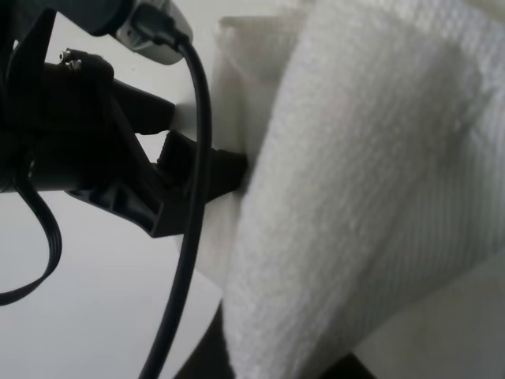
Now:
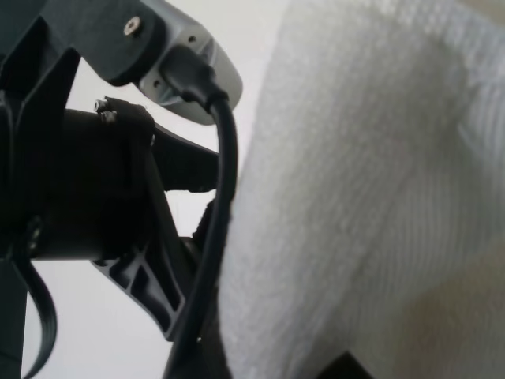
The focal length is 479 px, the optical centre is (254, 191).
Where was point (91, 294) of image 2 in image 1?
[5, 240]
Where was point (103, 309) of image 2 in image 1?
[19, 253]
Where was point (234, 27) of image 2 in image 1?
out of view
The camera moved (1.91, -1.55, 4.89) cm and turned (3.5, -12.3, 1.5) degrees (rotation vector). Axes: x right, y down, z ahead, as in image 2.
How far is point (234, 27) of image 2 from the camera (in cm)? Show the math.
Match in image 1: out of view, so can't triangulate
Depth by eye ~ 30.9 cm
